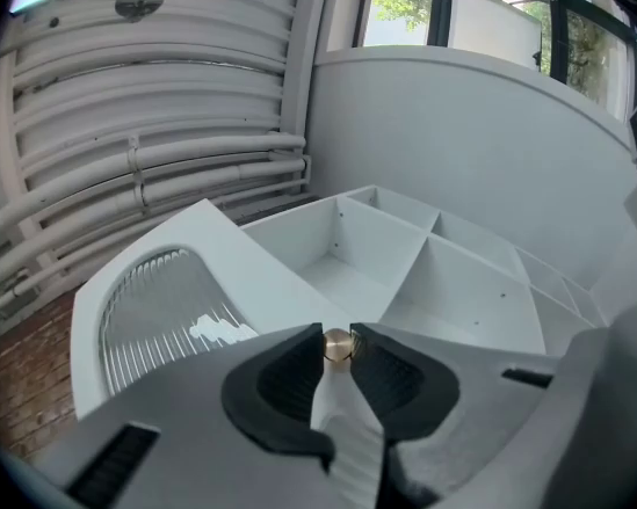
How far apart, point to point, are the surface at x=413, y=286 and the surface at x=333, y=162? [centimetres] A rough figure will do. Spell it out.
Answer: One hundred four centimetres
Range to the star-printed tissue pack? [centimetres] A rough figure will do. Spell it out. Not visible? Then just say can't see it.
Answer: can't see it
